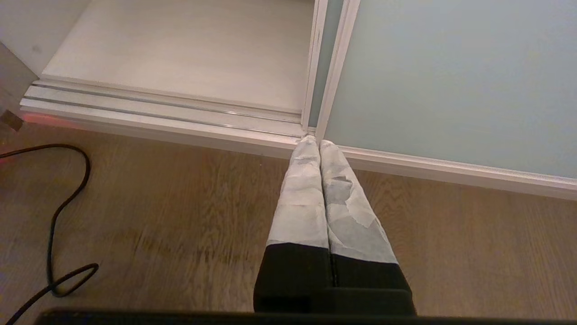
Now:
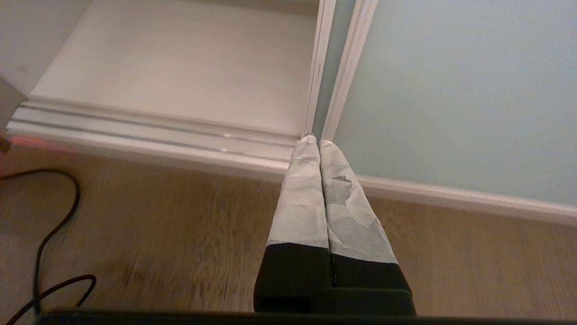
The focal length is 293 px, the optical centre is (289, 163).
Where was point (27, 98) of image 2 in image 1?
[39, 77]
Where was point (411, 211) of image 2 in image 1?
[407, 185]
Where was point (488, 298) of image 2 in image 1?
[480, 265]
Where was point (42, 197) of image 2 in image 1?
[54, 170]
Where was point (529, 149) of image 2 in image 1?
[516, 114]
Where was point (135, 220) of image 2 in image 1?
[142, 192]
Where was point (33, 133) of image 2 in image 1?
[45, 110]
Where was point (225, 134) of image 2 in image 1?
[230, 112]
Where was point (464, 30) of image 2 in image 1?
out of view
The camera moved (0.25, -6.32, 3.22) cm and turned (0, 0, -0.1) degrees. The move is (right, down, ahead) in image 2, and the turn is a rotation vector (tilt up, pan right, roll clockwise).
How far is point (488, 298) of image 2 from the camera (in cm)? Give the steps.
Same point in image 1: (480, 265)
Lens distortion: small
With the camera's turn undone = (480, 265) rotated by (0, 0, 0.1) degrees = (480, 265)
Parallax in y = 265 - 298 = -33 px
Pixels from centre = 265 - 163 = 102 px
Depth = (focal length * move down - pixels from centre * move ahead) / parallax = (293 * (-6.32) - 102 * 3.22) / (-33) = (-1851.76 - 328.44) / (-33) = -2180.2 / (-33) = 66.1 cm
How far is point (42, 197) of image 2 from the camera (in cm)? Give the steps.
Same point in image 1: (54, 170)
Lens distortion: small
With the camera's turn undone = (54, 170) rotated by (0, 0, 0.1) degrees = (54, 170)
Parallax in y = 170 - 197 = -27 px
Pixels from centre = 170 - 163 = 7 px
Depth = (focal length * move down - pixels from centre * move ahead) / parallax = (293 * (-6.32) - 7 * 3.22) / (-27) = (-1851.76 - 22.54) / (-27) = -1874.3 / (-27) = 69.4 cm
